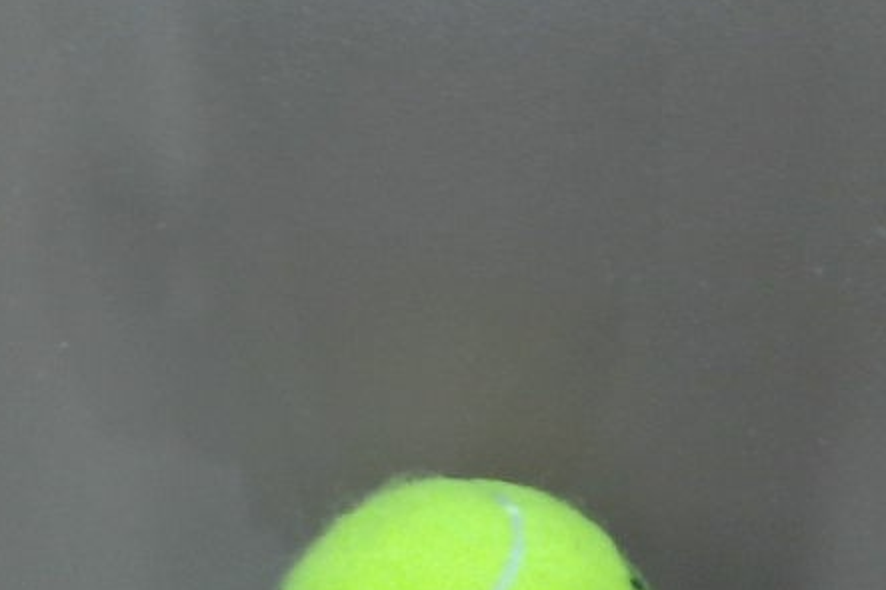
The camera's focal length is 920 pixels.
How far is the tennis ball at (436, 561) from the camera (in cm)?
14.1
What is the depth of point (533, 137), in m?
0.178
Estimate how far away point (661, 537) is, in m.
0.184
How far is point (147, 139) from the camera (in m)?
0.185
